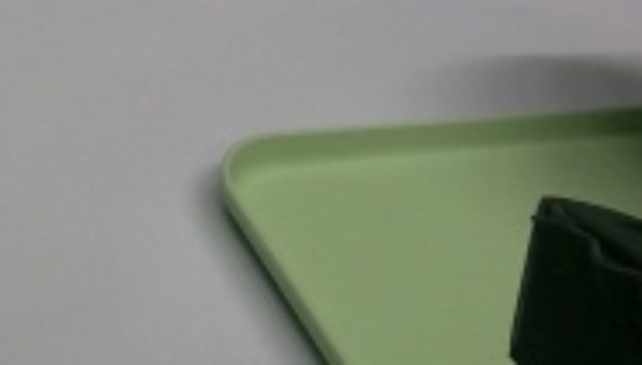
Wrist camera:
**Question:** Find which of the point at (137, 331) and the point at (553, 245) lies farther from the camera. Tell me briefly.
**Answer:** the point at (137, 331)

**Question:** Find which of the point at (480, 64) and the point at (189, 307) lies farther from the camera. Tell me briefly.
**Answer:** the point at (480, 64)

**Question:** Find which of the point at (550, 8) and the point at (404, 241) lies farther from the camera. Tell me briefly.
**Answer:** the point at (550, 8)

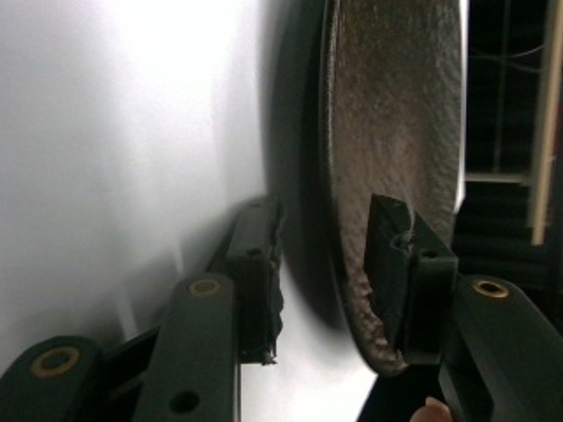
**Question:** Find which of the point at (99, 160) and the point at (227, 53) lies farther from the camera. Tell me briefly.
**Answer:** the point at (227, 53)

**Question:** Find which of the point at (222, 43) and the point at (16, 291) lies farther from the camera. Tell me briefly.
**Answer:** the point at (222, 43)

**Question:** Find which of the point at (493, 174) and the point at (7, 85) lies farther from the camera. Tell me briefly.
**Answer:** the point at (493, 174)

